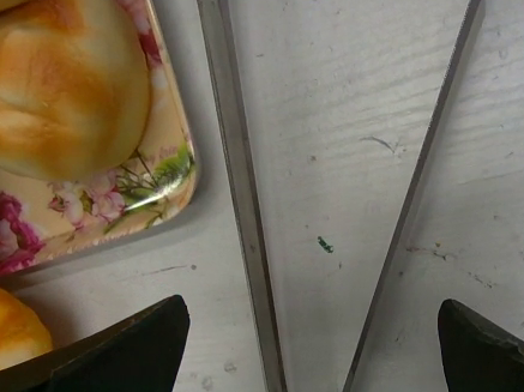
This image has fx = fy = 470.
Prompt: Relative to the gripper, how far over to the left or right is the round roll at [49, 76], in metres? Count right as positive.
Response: -0.088

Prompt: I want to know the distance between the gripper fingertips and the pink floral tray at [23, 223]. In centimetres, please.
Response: 16.5

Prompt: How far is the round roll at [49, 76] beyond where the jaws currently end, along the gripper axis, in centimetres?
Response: 6.3

